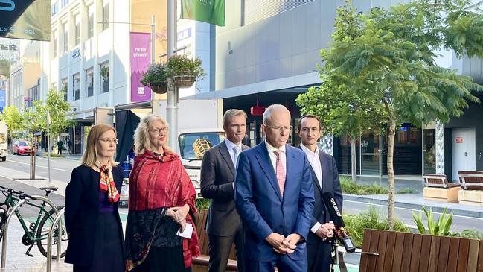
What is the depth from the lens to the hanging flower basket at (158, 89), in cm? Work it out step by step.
Edges: (151, 89), (167, 88)
True span parallel to the image plane ≈ 33.6 cm
Apparent span = sqrt((167 - 151)^2 + (89 - 88)^2) = 16 px
Focal length ≈ 680 px
Distance from the camera = focal length * true span / apparent span = 680 * 33.6 / 16 = 1428.0 cm
